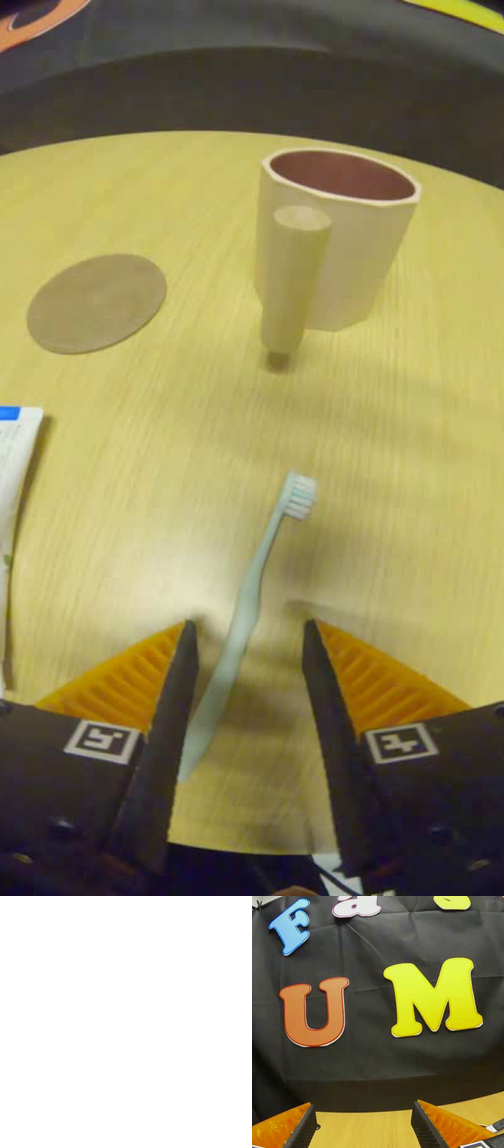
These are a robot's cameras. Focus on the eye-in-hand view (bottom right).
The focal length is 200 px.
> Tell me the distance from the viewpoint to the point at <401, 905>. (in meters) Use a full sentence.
The camera sees the point at <401, 905> at a depth of 0.721 m.
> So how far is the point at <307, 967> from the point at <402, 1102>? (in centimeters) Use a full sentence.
The vector from the point at <307, 967> to the point at <402, 1102> has a length of 75.0 cm.
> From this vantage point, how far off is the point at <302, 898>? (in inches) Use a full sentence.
The point at <302, 898> sits 30.6 in from the camera.
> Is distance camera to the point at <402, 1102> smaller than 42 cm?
no
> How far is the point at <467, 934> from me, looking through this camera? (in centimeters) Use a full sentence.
The point at <467, 934> has a depth from the camera of 67.4 cm.
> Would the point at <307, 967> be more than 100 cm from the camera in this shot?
no
